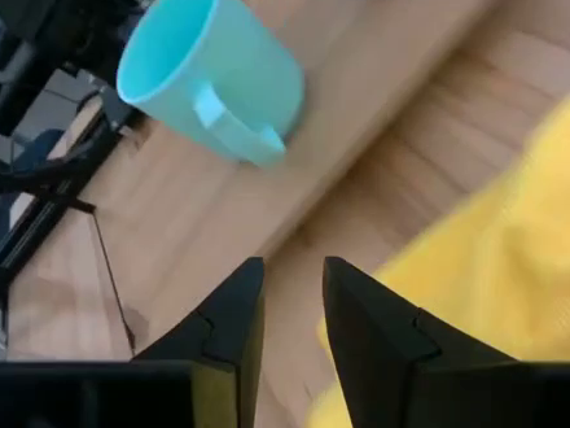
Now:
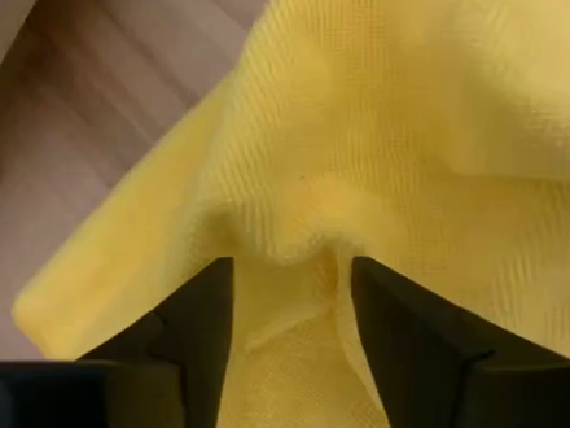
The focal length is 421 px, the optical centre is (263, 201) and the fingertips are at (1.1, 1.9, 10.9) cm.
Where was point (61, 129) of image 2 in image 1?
[364, 212]
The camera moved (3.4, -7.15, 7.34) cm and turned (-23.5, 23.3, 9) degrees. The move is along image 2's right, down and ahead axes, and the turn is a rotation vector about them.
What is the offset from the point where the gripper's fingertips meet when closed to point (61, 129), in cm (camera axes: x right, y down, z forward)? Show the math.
In image 1: (364, 212)
Lens distortion: small
Without the rotation = (364, 212) rotated by (23.5, -23.3, -9) degrees = (175, 27)
Parallax in x = 175 - 61 = 114 px
Pixels from centre = 175 - 263 = -88 px
Depth = (focal length * move right - pixels from centre * move ahead) / parallax = (421 * 3.4 - (-88) * 7.34) / 114 = (1431.4 - (-645.92)) / 114 = 2077.32 / 114 = 18.2 cm
Right of the camera = (x - centre x) * depth / focal length = (61 - 263) * 18.2 / 421 = -8.7 cm
Down from the camera = (y - centre y) * depth / focal length = (129 - 201) * 18.2 / 421 = -3.1 cm
From the fingertips = (right, down, depth) - fingertips = (-8.7, -3.1, 18.2) - (1.1, 1.9, 10.9) = (-9.8, -5.0, 7.3) cm
If I closed now, would that point be between the fingertips? no
